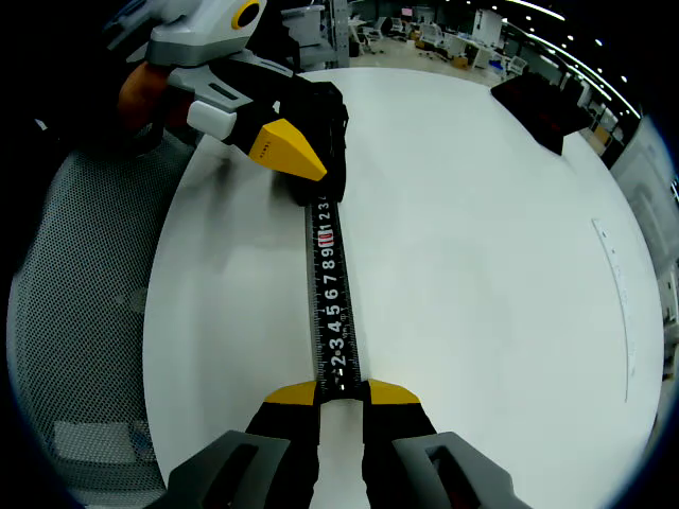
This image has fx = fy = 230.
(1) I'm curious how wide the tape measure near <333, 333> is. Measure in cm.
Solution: 2.2 centimetres
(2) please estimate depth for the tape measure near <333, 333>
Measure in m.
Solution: 0.117 metres
